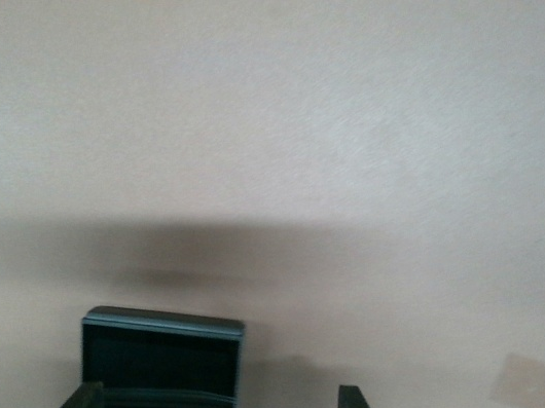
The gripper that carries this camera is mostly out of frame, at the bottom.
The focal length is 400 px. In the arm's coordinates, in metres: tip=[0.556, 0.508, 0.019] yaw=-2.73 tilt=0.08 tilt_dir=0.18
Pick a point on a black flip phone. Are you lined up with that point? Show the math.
Black flip phone: at (167, 367)
Spot straight below the gripper: (226, 384)
Offset right in the picture ≈ -0.025 m
Offset up in the picture ≈ 0.008 m
Picture right, in the arm's axes = (cos(yaw), sin(yaw)) = (cos(-2.73), sin(-2.73)) = (-0.916, -0.400)
Picture up, in the arm's axes = (-sin(yaw), cos(yaw)) = (0.400, -0.916)
Move = offset right * picture right + offset up * picture up = -0.025 * (-0.916, -0.400) + 0.008 * (0.400, -0.916) = (0.026, 0.003) m
New position = tip + move = (0.556, 0.508) + (0.026, 0.003) = (0.582, 0.511) m
Length of the move = sqrt(0.026^2 + 0.003^2) = 0.026 m
Lined up (within 0.02 m)? 0.026 >= 0.02, so no
